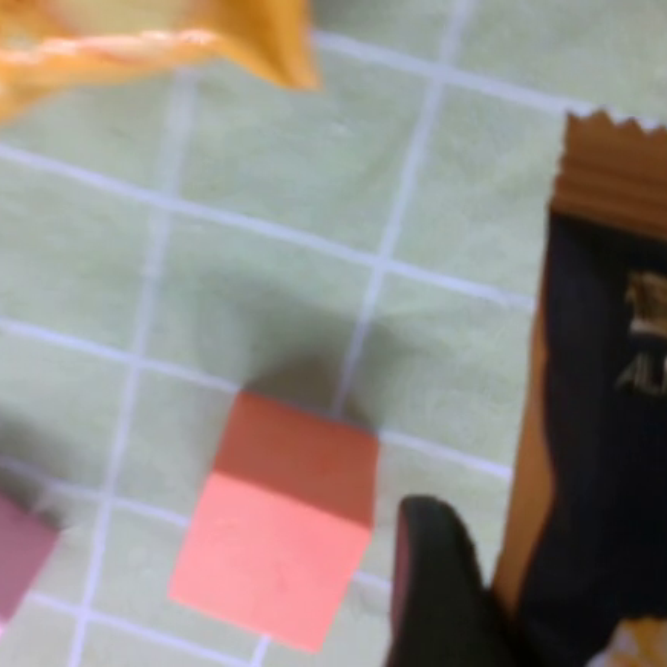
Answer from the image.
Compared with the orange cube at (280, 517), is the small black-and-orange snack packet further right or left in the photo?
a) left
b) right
b

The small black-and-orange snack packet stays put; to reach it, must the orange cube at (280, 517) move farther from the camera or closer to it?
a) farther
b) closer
b

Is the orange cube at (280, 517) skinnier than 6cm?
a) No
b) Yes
b

